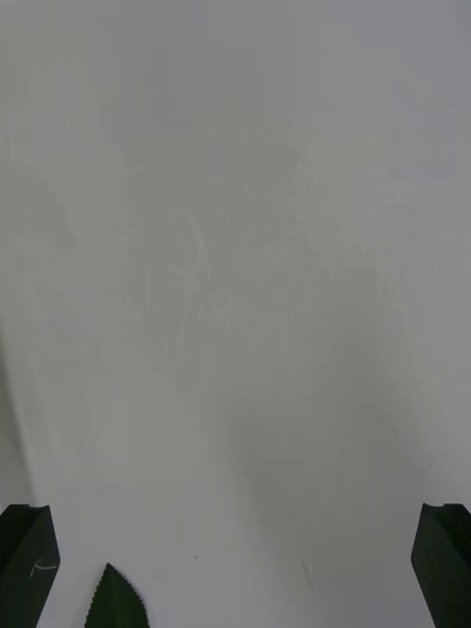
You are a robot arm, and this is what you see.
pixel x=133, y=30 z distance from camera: 30.5 cm.
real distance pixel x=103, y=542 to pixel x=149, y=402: 9.6 cm.
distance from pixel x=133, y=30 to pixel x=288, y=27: 12.2 cm.
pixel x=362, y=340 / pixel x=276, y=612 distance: 20.3 cm.
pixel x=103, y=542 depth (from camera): 27.1 cm.
